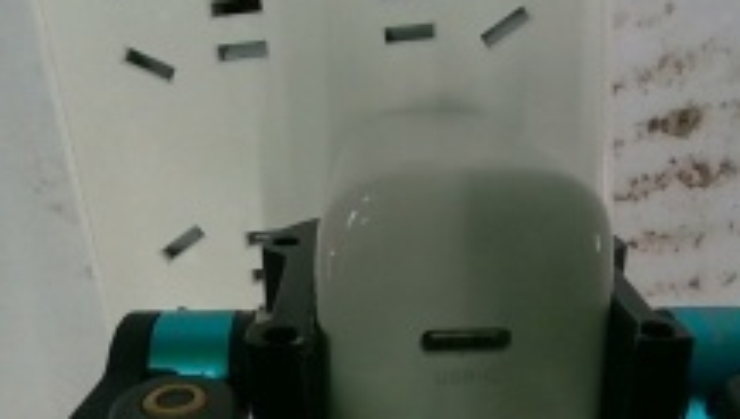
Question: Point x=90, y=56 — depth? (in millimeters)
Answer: Approximately 114 mm.

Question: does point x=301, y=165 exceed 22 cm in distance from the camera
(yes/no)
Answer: no

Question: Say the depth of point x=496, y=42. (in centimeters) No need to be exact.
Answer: Its depth is about 11 cm.

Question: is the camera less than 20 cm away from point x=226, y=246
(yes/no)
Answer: yes

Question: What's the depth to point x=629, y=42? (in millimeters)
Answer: It's 143 mm away.

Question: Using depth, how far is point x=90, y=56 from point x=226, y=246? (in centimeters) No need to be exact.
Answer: About 4 cm, straight-line.

